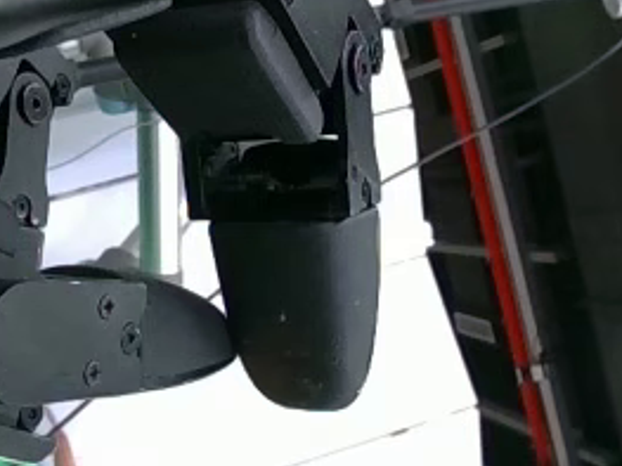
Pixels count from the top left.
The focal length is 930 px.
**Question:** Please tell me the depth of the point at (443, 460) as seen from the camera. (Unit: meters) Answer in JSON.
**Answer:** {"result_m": 2.28}

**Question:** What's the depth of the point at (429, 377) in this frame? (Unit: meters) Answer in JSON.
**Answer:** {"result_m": 2.24}

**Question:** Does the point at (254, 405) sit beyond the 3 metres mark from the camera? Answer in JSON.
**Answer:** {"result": false}

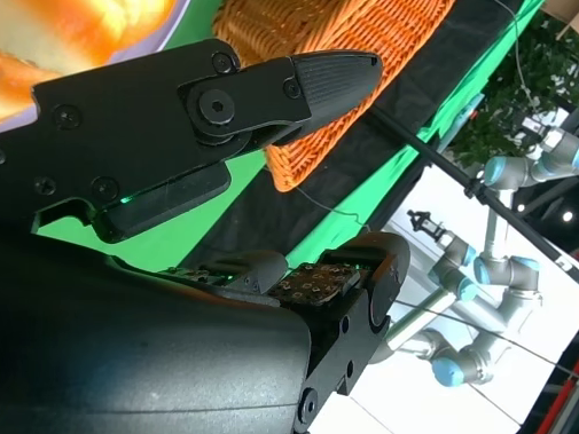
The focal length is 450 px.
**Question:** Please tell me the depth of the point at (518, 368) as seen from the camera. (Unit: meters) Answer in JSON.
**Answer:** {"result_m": 1.82}

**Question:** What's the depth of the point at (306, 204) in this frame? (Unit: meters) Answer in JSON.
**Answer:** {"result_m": 0.93}

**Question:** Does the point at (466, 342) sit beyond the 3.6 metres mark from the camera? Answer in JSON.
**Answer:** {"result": false}

